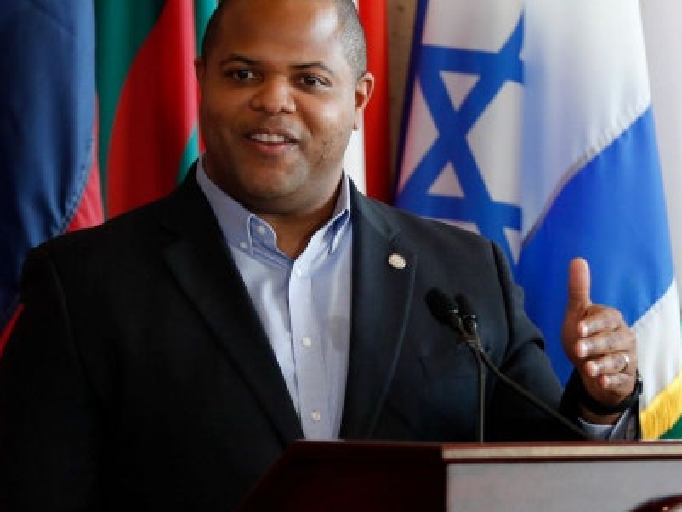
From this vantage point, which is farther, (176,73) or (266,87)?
(176,73)

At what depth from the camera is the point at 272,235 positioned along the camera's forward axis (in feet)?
13.2

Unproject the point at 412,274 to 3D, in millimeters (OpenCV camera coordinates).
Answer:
(96, 25, 4035)

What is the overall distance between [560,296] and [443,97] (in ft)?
1.70

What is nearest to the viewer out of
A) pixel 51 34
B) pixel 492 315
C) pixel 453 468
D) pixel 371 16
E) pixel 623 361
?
pixel 453 468

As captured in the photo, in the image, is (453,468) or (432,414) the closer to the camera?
(453,468)

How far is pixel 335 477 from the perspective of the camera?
2580mm

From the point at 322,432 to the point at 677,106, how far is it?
2.76 meters

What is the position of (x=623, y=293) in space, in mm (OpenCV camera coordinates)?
(565, 75, 5994)

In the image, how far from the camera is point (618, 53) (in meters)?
6.07

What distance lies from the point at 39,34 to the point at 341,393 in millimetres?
1583

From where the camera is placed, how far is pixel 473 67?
6177 mm

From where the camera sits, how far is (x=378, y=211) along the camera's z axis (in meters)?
4.21

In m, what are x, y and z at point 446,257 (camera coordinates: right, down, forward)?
(0.15, 0.00, 4.16)

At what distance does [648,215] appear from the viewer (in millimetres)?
6025

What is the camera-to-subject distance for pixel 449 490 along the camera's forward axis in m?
2.39

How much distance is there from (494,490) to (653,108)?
13.3ft

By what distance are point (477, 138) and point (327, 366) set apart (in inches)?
90.6

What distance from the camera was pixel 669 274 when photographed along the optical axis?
19.8 feet

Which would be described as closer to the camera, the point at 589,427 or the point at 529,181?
the point at 589,427

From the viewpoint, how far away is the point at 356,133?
5.93 meters

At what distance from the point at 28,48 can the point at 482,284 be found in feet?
4.44

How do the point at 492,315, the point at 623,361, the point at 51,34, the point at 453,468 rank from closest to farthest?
the point at 453,468 < the point at 623,361 < the point at 492,315 < the point at 51,34
